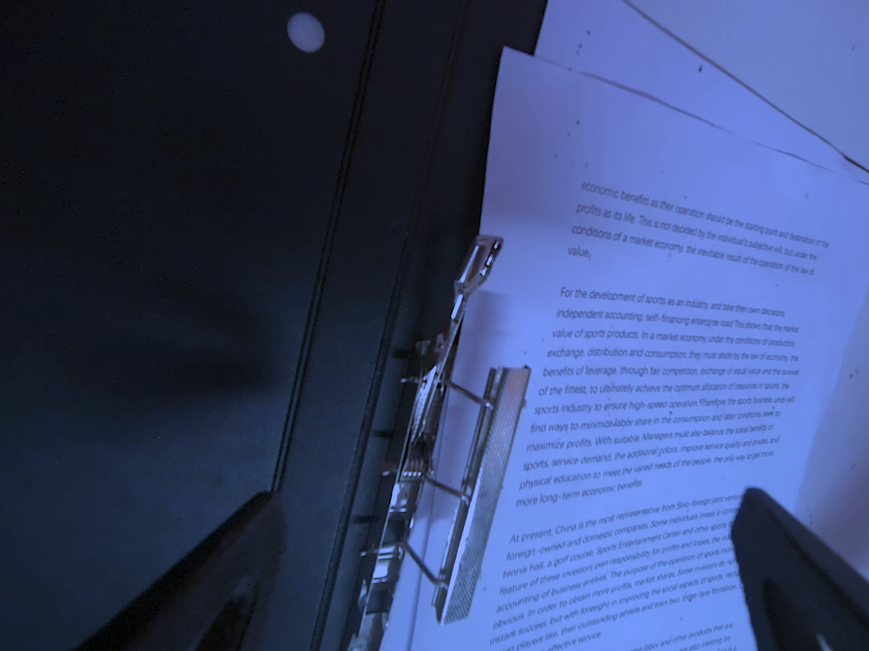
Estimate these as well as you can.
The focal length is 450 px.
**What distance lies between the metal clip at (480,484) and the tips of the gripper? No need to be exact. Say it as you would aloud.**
three centimetres

